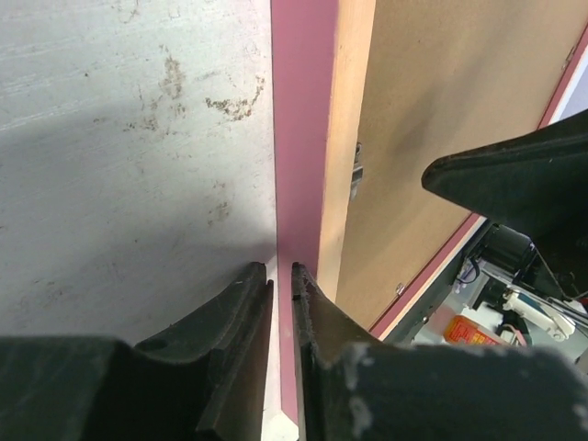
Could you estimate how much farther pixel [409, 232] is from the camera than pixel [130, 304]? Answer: ~0.166 m
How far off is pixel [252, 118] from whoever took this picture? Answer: ~0.111 m
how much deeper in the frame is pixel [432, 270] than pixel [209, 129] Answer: ~0.256 m
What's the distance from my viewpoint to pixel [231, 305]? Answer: ~0.097 m
